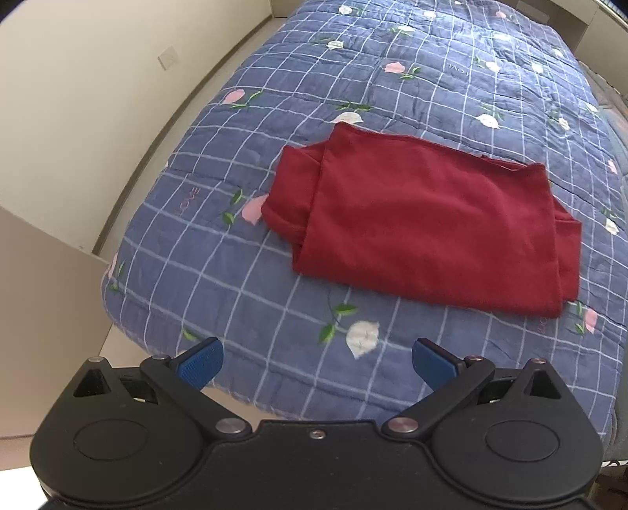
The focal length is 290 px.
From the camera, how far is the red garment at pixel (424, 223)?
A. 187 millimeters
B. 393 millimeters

B

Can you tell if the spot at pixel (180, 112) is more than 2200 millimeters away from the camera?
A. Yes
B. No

B

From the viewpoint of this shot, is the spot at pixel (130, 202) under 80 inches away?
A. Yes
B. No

A

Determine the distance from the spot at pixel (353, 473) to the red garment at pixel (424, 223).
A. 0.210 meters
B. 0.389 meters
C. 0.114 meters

B

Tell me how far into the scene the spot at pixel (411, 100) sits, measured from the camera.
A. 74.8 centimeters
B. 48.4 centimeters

B

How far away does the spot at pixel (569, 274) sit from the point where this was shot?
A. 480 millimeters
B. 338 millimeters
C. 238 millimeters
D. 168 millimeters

B

